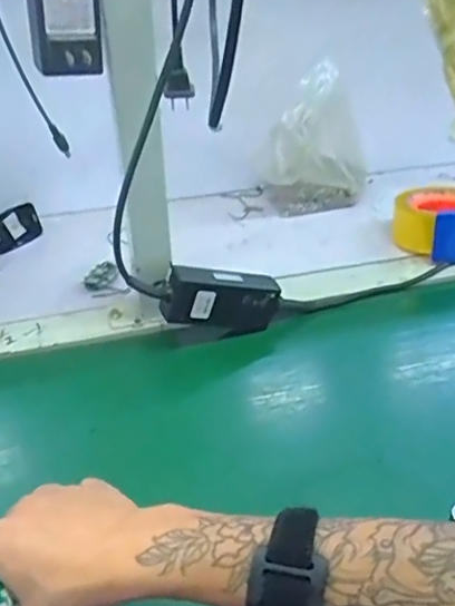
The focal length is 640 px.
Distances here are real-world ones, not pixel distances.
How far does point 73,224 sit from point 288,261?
27.2 cm

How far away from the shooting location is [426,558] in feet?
0.872

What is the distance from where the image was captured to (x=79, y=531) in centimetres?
31.6

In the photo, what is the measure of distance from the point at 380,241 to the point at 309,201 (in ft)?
0.361

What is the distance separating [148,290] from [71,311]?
4.75 inches

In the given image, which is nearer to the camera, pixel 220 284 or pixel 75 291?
pixel 220 284

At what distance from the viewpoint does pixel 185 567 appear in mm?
286

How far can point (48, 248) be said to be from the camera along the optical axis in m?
0.781

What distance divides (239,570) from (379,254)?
63.5 centimetres

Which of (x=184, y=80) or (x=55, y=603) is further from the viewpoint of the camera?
(x=184, y=80)

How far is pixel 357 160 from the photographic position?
865 mm

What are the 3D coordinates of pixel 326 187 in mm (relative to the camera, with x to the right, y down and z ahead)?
(132, -152, 870)

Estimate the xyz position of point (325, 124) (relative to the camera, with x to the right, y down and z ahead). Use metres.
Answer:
(0.119, -0.214, 0.800)

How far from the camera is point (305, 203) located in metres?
0.873

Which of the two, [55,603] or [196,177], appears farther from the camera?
[196,177]

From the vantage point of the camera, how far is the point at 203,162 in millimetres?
954

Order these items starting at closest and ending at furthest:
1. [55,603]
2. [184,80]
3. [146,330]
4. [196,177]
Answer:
[55,603]
[184,80]
[146,330]
[196,177]

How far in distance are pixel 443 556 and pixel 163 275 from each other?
1.344ft

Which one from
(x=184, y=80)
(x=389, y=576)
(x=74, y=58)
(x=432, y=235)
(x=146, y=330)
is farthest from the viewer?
(x=432, y=235)

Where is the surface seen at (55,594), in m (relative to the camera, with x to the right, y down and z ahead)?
(-0.086, 0.145, 0.304)

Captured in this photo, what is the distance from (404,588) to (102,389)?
0.661m

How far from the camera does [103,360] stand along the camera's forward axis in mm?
833

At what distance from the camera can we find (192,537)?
29.6 centimetres
